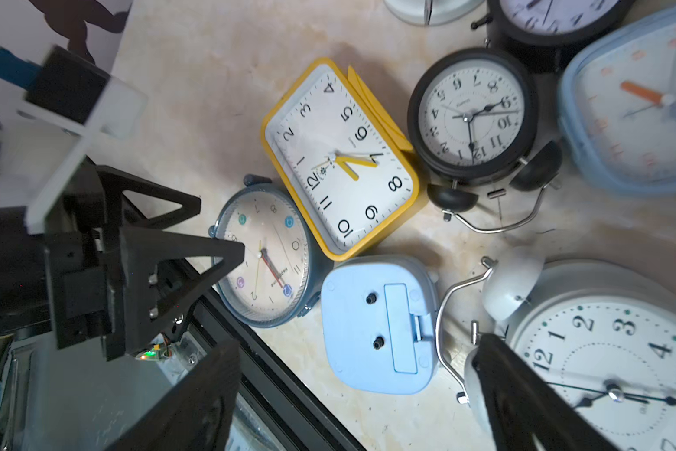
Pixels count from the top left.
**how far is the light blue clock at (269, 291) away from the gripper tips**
204 millimeters

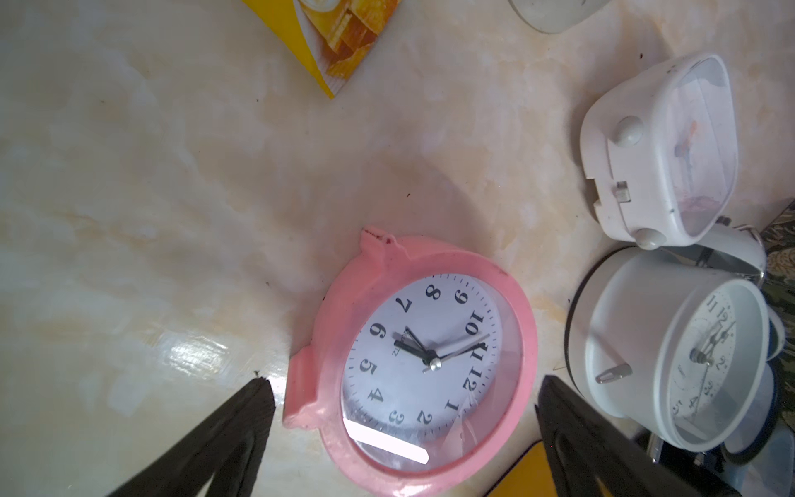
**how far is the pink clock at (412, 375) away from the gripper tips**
26 millimeters

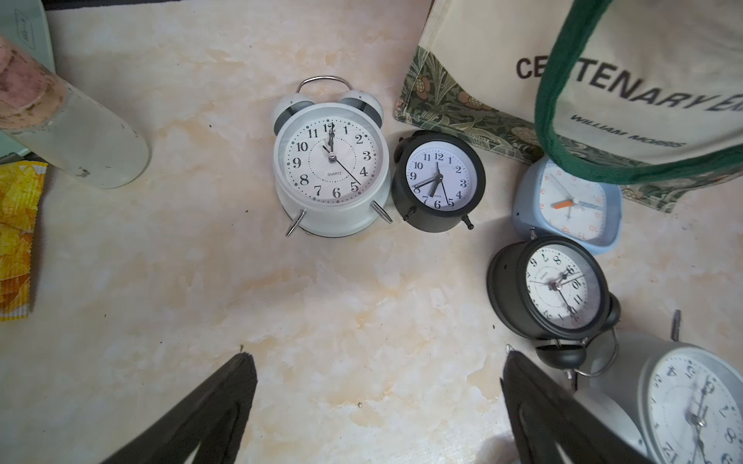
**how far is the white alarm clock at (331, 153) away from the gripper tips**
177 millimeters

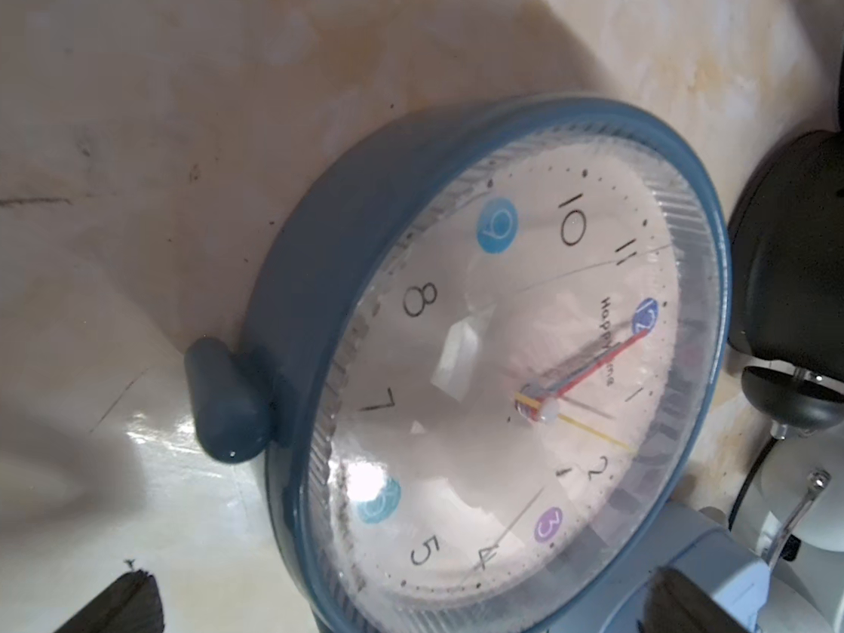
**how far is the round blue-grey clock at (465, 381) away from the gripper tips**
42 millimeters

